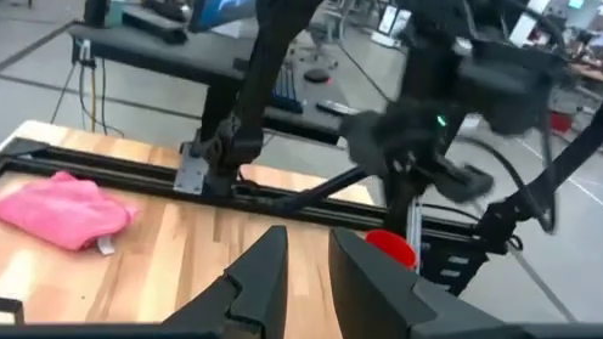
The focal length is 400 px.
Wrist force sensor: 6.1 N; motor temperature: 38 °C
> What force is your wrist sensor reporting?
My wrist force sensor is reporting 6.1 N.
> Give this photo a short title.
Robot arms at a wooden workbench
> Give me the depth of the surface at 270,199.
796 millimeters
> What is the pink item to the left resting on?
It is resting on a light wooden tabletop.
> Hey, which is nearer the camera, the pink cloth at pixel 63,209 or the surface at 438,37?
The surface at 438,37
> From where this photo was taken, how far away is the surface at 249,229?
734 millimeters
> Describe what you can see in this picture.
A wooden table holds a crumpled pink cloth, with black robot arms above it, a dark gripper in the foreground, and a desk and an office-like space behind.
